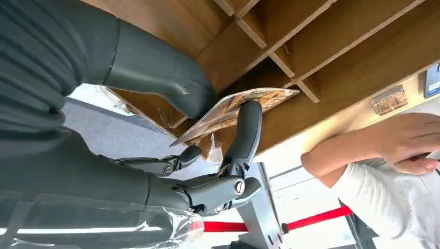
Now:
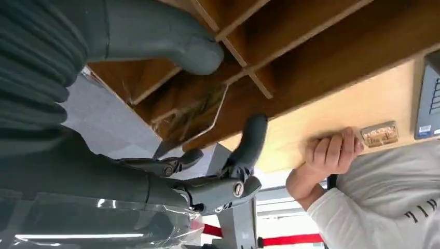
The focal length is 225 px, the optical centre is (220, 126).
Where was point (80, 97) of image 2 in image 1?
[78, 123]
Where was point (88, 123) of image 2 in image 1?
[91, 147]
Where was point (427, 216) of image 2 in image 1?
out of view
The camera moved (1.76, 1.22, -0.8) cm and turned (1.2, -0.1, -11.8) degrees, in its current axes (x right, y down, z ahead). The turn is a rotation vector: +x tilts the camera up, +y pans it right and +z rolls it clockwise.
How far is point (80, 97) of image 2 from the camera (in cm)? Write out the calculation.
In image 1: (78, 123)
Lens distortion: small
With the camera's turn undone = (78, 123) rotated by (-1.2, 0.1, 11.8) degrees = (82, 99)
Disparity in x = 82 - 80 = 2 px, too small to triangulate
Estimated depth: about 162.6 cm
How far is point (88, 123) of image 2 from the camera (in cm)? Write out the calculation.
In image 1: (91, 147)
Lens distortion: small
With the camera's turn undone = (91, 147) rotated by (-1.2, 0.1, 11.8) degrees = (89, 125)
Disparity in y = 125 - 123 = 2 px, too small to triangulate
Estimated depth: about 193.3 cm
